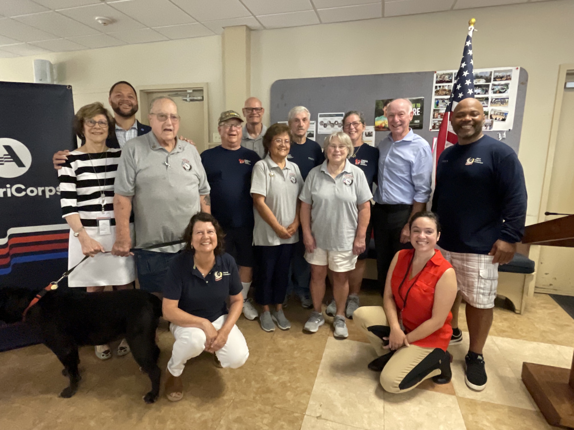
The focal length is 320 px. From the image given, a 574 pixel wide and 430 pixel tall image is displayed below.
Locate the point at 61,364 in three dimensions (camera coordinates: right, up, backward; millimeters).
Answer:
(-1424, -947, -2002)

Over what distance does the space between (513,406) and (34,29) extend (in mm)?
5577

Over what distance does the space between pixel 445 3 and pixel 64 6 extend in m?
3.67

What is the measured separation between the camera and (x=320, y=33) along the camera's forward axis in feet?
11.4

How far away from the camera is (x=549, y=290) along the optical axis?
328 centimetres

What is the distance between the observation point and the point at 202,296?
1.71 m

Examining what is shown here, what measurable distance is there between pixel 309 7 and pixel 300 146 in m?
1.55

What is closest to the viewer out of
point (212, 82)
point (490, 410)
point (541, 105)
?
point (490, 410)

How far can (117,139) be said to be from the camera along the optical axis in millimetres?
2160

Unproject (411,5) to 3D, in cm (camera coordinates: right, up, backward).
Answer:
(118, 198, -299)

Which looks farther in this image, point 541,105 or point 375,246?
point 541,105

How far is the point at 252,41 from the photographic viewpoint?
3707 mm

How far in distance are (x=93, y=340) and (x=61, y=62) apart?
4.50m

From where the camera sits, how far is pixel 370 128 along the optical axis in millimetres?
3467

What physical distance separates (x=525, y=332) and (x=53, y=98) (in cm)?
376

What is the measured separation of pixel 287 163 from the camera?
2.25 meters

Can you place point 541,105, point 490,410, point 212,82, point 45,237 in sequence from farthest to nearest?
1. point 212,82
2. point 541,105
3. point 45,237
4. point 490,410

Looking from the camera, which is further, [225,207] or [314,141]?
[314,141]

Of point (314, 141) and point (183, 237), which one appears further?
point (314, 141)

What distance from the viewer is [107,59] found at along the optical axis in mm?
4270

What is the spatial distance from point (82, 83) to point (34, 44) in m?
0.66

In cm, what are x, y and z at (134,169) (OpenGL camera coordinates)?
(-86, 26, -180)

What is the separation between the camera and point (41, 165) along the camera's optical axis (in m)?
2.07
